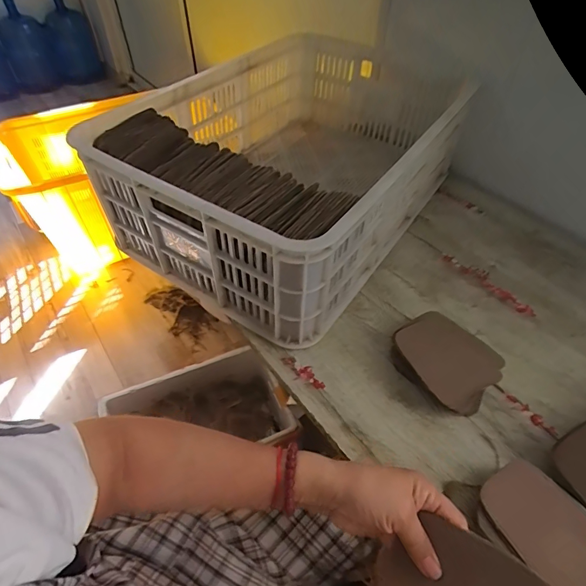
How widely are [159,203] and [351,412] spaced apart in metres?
0.37

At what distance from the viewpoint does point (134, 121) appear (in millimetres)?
631

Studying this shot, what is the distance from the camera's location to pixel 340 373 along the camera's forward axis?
0.53 m

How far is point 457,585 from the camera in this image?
11.99 inches

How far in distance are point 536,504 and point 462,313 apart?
0.950ft

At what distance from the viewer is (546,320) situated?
1.969 feet

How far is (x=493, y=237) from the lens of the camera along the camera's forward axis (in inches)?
29.11

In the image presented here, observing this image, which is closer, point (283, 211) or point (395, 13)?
point (283, 211)

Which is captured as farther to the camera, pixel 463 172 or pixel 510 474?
pixel 463 172

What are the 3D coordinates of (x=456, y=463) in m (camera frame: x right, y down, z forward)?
(0.188, 0.196, 0.451)

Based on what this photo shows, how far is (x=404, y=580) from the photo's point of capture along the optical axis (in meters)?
0.33

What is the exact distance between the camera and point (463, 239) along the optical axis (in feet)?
2.41

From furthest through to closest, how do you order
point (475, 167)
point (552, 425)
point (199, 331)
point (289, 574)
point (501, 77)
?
point (199, 331)
point (475, 167)
point (501, 77)
point (552, 425)
point (289, 574)

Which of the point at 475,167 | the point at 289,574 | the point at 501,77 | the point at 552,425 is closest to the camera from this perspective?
the point at 289,574

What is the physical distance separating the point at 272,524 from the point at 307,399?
14.3 centimetres

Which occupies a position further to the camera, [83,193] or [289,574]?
[83,193]

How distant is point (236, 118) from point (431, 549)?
2.749ft

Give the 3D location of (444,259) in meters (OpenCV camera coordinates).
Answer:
(0.269, -0.059, 0.693)

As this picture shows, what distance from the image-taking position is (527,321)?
0.60m

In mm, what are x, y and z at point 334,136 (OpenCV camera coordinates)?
(102, -382, 956)

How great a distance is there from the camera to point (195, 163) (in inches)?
21.98

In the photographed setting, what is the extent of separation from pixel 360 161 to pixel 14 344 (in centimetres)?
130.5

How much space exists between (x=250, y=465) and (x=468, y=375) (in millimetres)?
286
